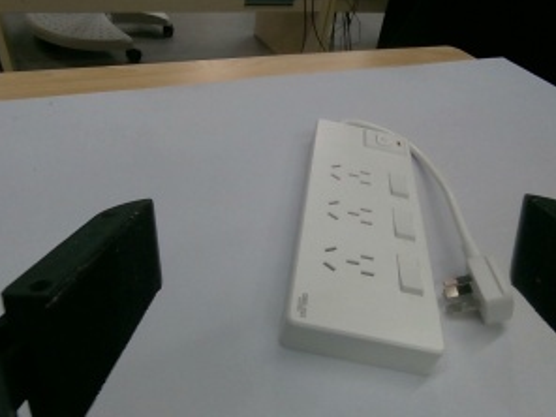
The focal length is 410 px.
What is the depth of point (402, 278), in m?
0.240
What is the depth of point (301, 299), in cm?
21.9
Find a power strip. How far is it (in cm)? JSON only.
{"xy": [361, 308], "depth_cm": 22.1}
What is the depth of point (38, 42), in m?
1.723
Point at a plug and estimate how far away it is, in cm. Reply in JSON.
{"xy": [476, 290], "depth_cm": 25.0}
